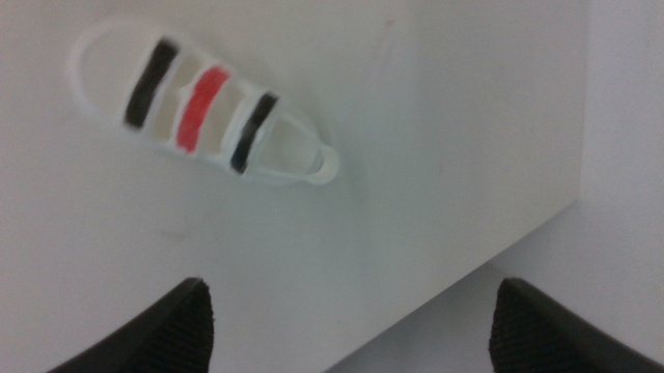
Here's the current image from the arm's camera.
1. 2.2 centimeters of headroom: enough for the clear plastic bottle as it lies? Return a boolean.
False
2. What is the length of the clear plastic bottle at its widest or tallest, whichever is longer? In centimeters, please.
~13.7 centimeters
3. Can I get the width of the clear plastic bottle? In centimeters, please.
~4.4 centimeters
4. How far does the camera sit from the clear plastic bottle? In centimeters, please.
~19.5 centimeters
